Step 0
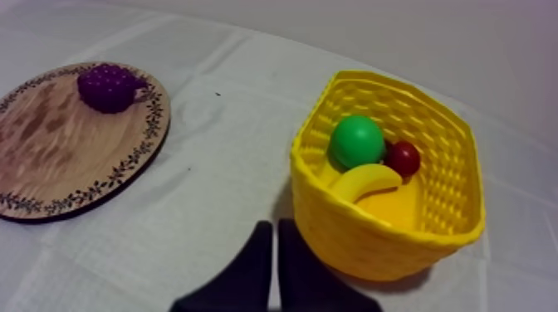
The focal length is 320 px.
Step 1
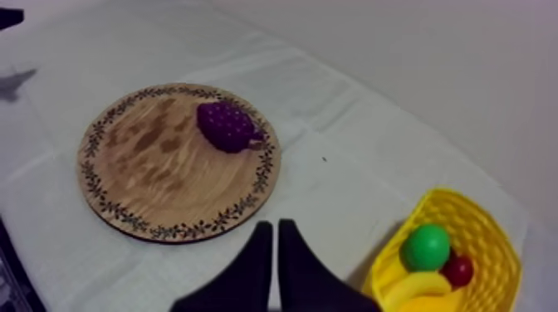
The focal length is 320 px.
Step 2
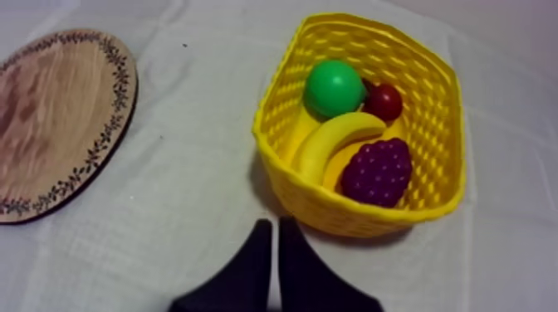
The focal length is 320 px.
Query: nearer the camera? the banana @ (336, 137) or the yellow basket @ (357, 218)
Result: The yellow basket
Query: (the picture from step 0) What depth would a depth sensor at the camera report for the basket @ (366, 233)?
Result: 22.2 centimeters
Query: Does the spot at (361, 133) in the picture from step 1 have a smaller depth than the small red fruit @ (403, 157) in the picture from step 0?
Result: No
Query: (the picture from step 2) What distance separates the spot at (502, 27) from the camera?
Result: 49.0 centimeters
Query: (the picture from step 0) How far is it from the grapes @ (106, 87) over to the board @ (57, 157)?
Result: 11.1 centimeters
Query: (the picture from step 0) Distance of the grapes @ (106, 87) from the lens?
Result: 35.9 centimeters
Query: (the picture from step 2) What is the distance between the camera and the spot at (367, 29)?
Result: 32.6 centimeters
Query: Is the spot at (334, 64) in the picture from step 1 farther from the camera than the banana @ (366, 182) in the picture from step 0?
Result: Yes
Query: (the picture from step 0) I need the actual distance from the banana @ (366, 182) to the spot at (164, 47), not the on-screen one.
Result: 41.8 centimeters
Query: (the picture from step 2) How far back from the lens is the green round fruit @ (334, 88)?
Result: 33.7 centimeters
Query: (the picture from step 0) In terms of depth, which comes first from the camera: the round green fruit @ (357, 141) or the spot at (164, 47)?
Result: The round green fruit @ (357, 141)
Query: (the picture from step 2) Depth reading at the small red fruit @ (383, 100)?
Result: 35.4 centimeters
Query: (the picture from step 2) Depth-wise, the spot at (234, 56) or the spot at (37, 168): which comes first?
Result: The spot at (37, 168)
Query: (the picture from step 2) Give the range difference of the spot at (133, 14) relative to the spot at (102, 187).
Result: 13.4 centimeters
